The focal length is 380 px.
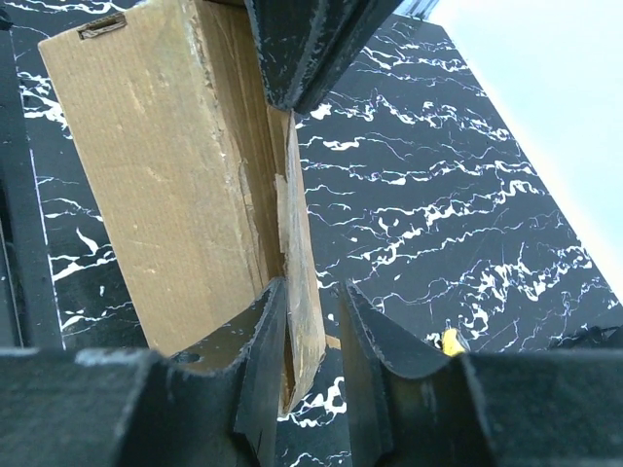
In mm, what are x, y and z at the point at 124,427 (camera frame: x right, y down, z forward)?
(-16, 16, 32)

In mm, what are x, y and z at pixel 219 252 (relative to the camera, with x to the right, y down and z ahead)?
(-40, 6, 160)

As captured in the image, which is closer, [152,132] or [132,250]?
[152,132]

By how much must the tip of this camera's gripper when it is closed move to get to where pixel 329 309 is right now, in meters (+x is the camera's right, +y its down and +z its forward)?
(0.014, 0.045, 0.191)

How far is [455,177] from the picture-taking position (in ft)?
1.736

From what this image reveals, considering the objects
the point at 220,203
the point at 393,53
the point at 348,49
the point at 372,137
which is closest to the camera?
the point at 348,49

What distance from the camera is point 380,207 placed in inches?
16.96

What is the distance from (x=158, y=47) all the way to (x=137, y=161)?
0.160ft

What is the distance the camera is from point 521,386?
1.25 inches

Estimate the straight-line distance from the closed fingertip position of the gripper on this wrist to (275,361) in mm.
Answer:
43

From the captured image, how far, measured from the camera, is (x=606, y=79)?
560mm

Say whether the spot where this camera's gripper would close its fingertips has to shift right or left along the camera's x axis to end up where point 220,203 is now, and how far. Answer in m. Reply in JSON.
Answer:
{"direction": "left", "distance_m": 0.035}

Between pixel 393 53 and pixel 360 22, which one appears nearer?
pixel 360 22

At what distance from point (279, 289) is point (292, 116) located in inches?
2.36

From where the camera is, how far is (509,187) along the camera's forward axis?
0.586 metres

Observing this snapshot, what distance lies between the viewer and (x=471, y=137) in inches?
23.74

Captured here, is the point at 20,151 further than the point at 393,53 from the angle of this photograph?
No

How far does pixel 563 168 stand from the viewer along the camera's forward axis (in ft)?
2.067

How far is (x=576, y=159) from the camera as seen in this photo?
0.610 meters

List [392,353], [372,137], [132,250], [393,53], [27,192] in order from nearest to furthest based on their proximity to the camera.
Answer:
1. [392,353]
2. [132,250]
3. [27,192]
4. [372,137]
5. [393,53]

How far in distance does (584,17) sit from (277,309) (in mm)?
711

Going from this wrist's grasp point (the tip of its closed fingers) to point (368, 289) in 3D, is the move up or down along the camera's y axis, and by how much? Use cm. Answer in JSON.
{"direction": "down", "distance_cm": 3.1}

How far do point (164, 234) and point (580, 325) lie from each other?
55.2 centimetres

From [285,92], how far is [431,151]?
45.7 cm

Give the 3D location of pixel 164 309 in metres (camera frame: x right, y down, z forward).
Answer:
(-0.076, 0.037, 0.192)

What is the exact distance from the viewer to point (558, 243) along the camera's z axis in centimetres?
57.7

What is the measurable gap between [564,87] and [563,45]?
0.064 metres
